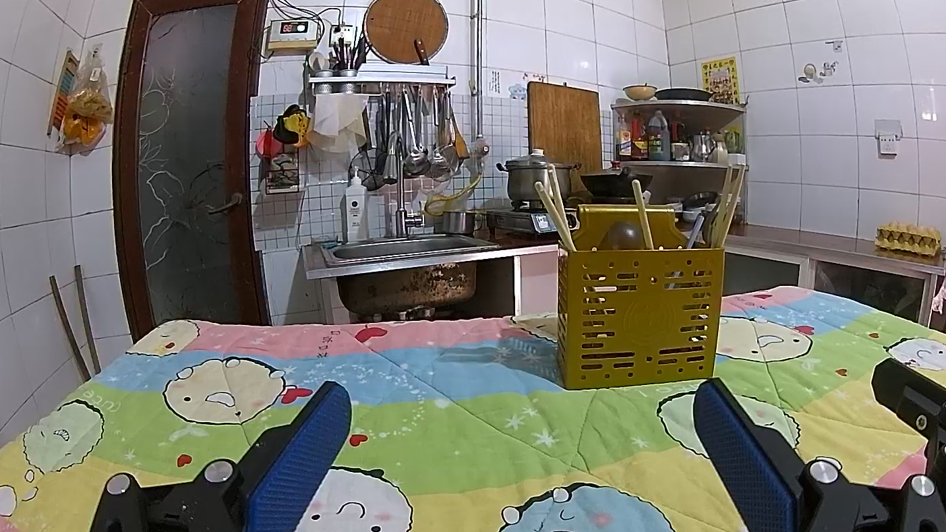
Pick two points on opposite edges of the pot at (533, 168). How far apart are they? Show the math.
Actual size ≈ 28.8 cm
Edge pixels: (507, 190), (578, 165)
Size in pixels = √((578 − 507)² + (190 − 165)²) = 75 px
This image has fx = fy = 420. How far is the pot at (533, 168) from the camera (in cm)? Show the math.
Distance = focal length × actual size / size in pixels = 420 × 28.8 / 75 = 161.3 cm
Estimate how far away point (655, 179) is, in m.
2.30
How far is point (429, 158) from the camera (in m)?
1.59
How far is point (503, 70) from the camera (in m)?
1.79
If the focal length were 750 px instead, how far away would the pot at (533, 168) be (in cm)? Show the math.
Distance = focal length × actual size / size in pixels = 750 × 28.8 / 75 = 288.0 cm
